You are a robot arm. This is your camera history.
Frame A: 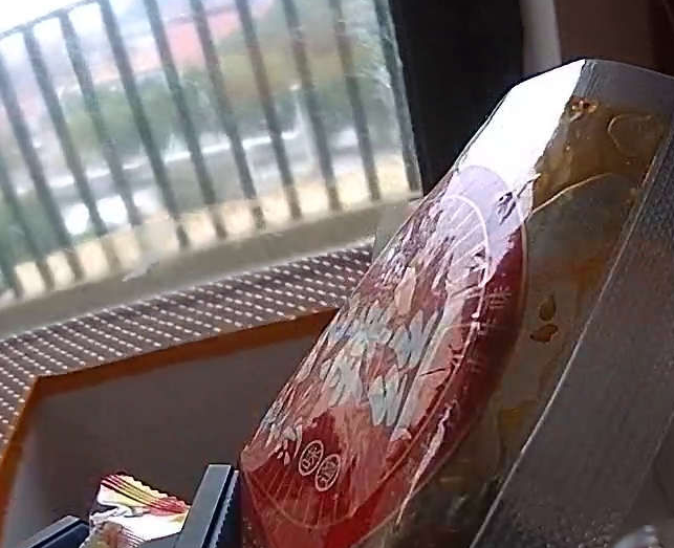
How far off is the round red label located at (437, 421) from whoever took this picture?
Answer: ~8.4 cm
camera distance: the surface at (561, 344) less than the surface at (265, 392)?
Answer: yes
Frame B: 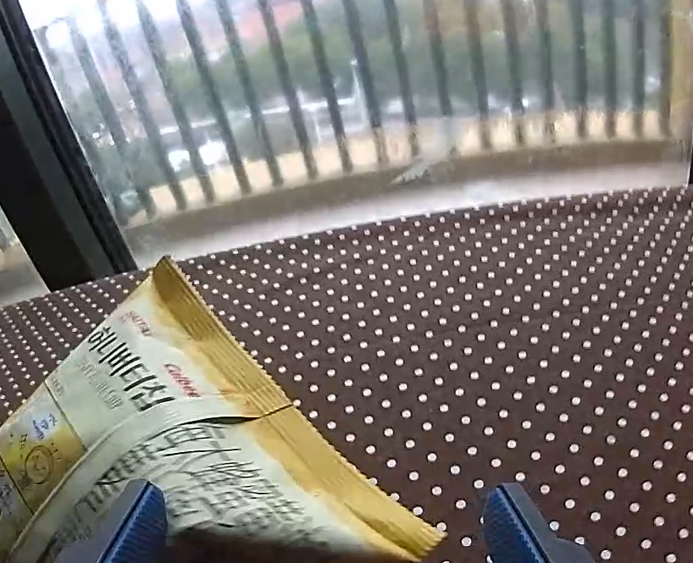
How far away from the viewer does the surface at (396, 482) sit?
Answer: ~19.3 cm
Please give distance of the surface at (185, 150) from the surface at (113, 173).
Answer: ~8.6 cm
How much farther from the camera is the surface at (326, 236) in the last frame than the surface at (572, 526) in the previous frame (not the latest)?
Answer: 27.3 cm
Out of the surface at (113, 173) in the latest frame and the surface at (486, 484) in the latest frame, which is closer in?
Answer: the surface at (486, 484) in the latest frame
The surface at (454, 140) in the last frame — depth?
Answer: ~53.6 cm
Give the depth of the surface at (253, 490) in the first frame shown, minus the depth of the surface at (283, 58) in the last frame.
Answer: -36.3 cm
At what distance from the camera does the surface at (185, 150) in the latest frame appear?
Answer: ~53.0 cm
